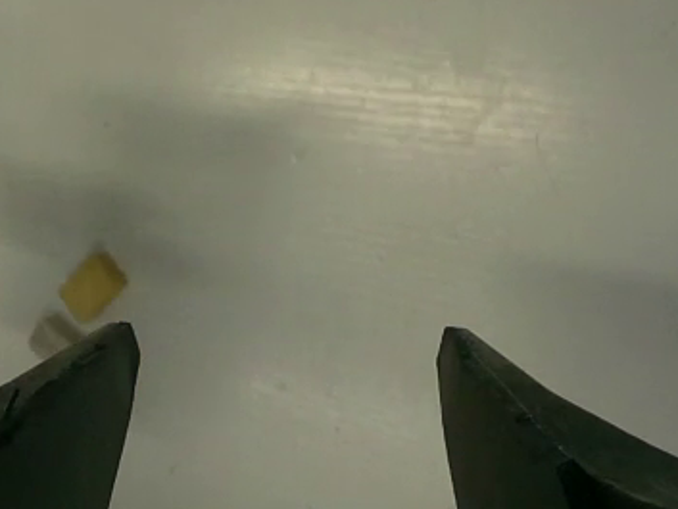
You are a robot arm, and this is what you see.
Q: To center the gripper on the tan eraser block at (96, 281), go left or right?
A: left
Q: Along the line the hand is pointing, how far ahead of the fingertips does the tan eraser block at (96, 281) lie? (in cm)
A: 15.0
